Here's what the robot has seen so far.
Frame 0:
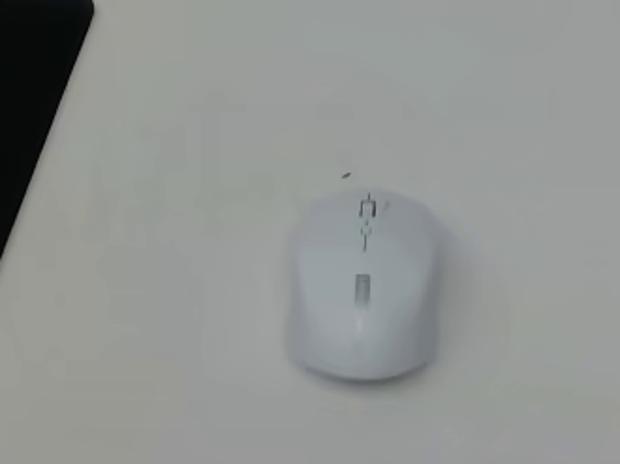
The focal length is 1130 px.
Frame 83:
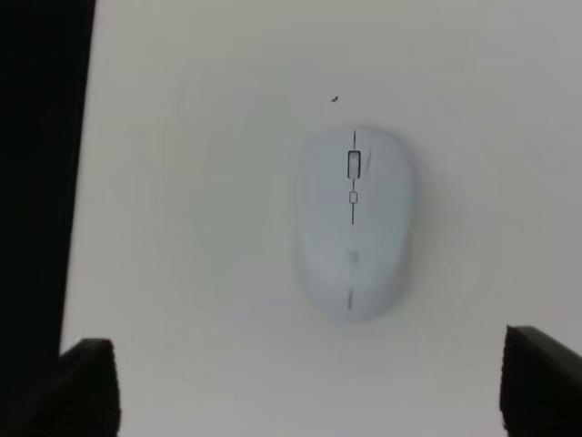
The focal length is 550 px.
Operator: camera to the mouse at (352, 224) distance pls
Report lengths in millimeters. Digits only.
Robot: 272
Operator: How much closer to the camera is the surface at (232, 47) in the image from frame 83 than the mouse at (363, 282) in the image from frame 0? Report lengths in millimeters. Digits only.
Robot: 136
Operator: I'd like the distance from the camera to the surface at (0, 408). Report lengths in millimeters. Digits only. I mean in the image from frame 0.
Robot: 440
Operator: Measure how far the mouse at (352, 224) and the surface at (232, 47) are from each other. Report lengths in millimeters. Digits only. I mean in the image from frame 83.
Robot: 124
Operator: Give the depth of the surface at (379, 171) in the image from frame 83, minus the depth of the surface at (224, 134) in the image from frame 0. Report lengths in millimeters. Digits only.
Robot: -259
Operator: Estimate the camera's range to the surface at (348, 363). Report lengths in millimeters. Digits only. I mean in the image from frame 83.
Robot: 286
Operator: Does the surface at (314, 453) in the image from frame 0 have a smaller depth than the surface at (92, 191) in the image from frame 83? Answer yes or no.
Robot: no
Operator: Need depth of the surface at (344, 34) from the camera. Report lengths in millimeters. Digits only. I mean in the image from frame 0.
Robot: 582
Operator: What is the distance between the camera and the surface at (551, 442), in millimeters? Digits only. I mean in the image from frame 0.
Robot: 421
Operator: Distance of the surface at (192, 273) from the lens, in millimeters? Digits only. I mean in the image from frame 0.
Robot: 482
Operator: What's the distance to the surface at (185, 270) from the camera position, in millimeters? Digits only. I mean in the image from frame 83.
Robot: 301
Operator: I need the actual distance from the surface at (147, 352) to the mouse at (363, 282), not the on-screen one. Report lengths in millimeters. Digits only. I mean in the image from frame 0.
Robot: 92
